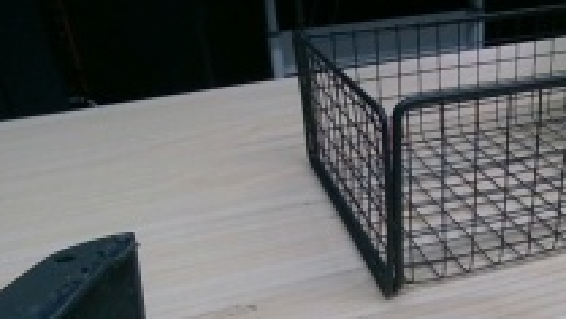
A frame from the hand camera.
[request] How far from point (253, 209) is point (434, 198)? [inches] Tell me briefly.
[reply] Somewhere around 3.7 inches.
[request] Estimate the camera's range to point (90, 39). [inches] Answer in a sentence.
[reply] Point (90, 39) sits about 70.0 inches away.
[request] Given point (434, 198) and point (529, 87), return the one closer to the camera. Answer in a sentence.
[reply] Point (529, 87) sits closer.
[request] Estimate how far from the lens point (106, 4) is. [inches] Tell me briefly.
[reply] About 68.5 inches.
